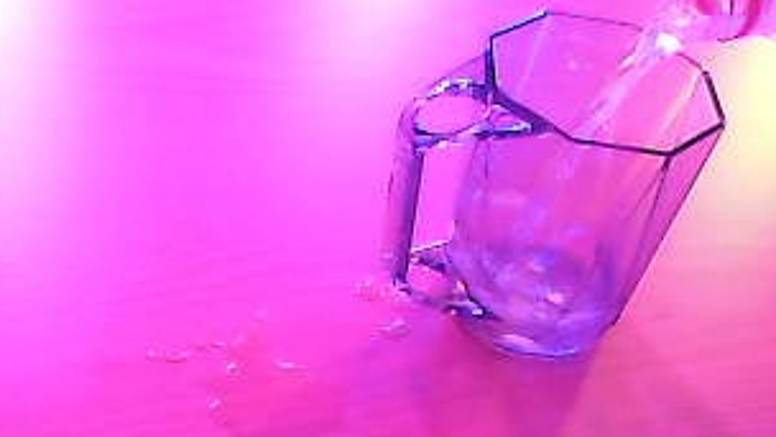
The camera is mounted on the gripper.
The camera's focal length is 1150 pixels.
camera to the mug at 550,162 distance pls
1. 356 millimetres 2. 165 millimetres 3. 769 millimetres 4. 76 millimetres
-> 1
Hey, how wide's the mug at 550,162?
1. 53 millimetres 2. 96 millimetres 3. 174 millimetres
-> 2
